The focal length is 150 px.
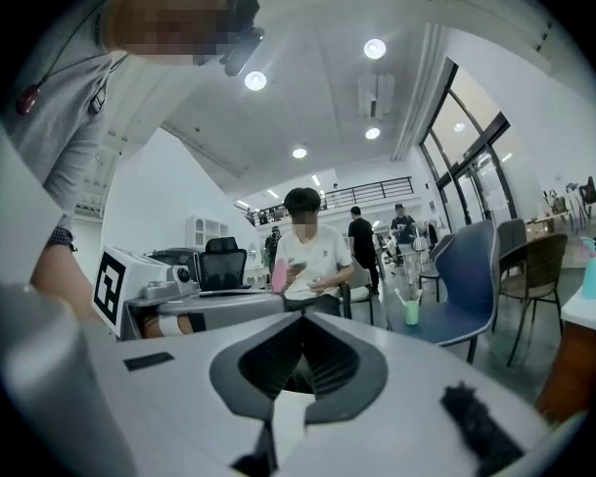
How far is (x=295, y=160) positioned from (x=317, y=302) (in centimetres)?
687.6

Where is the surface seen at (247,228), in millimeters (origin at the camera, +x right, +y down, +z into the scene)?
(-1610, -309, 4549)

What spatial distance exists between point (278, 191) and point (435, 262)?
7774mm

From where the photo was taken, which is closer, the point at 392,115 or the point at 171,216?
the point at 171,216

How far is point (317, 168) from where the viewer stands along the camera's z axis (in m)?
6.28

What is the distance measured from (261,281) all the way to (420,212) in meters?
6.55

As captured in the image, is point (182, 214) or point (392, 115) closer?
point (182, 214)

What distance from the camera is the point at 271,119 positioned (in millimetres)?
4275

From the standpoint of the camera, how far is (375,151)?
5406 mm

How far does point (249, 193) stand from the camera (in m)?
7.53

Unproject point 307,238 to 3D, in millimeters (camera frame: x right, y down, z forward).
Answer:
(58, 0, 877)

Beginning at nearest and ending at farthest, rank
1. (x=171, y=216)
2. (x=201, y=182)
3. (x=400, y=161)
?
(x=171, y=216)
(x=201, y=182)
(x=400, y=161)

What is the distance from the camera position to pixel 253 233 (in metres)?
4.89

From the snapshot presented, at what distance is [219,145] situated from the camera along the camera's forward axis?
16.429ft

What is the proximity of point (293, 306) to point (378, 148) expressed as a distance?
7226mm

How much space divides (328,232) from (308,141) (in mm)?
5977

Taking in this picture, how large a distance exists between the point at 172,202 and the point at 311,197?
115.19 inches

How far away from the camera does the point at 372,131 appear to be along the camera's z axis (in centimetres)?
417.4

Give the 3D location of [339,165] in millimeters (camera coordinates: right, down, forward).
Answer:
(1784, -3241, 5952)

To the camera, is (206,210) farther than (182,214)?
Yes

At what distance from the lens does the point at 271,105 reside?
370.7 centimetres

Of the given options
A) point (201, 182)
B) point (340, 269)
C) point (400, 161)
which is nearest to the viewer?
point (340, 269)

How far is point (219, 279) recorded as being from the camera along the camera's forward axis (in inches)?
54.25
